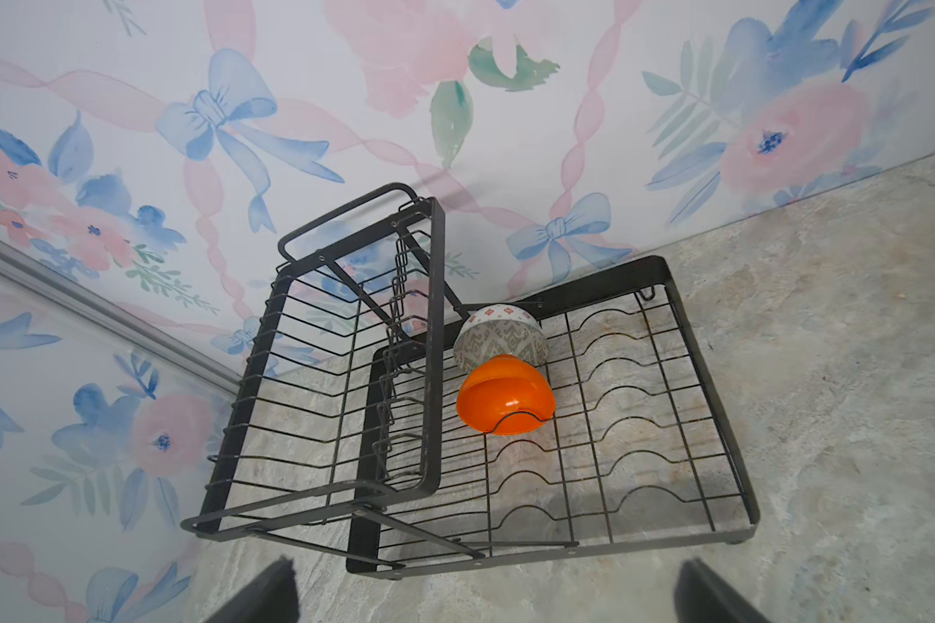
Operator: What lateral correction lines the TCP up with the pale green geometric bowl at pixel (500, 339)? No need to be exact.
Robot: 20 millimeters right
Operator: How far is the pale green geometric bowl at pixel (500, 339) in front of your fingers, counting only the gripper's forward direction? No need to be exact.
Robot: approx. 357 millimeters
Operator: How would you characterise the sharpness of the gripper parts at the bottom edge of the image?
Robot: Noticeably blurred.
Operator: Gripper needs to go left or right to reach the plain orange bowl at pixel (506, 396)?
Robot: right
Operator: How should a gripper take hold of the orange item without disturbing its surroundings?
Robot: Grip it gently, avoiding the surrounding wires.
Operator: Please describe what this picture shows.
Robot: A dark wire dish rack holding an orange bowl and a patterned bowl stands on a mottled stone-like surface against walls decorated with pastel flowers and ribbons.
